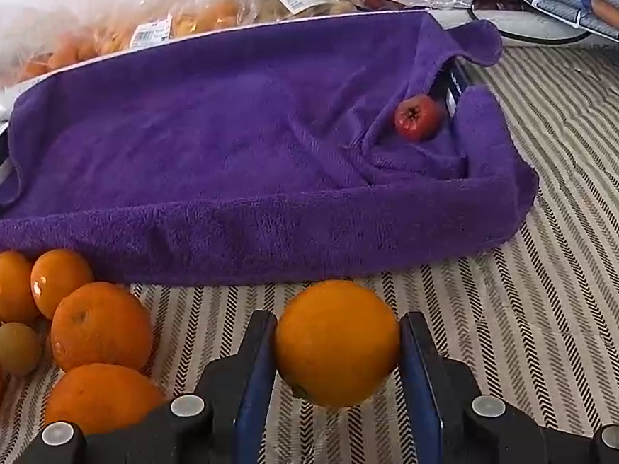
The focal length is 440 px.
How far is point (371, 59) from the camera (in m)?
0.297
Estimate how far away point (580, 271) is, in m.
0.160
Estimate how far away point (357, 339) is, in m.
0.100
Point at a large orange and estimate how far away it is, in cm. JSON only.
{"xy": [103, 323], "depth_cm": 13.6}
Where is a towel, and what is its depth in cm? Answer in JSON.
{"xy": [241, 154], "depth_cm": 23.7}
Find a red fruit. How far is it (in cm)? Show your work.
Location: (418, 115)
Opposite edges: (401, 135), (435, 101)
Span in pixels = sqrt((435 - 401)**2 + (135 - 101)**2) = 48 px
True span ~ 2.5 cm
Depth = focal length * true span / span in pixels = 440 * 2.5 / 48 = 22.9 cm
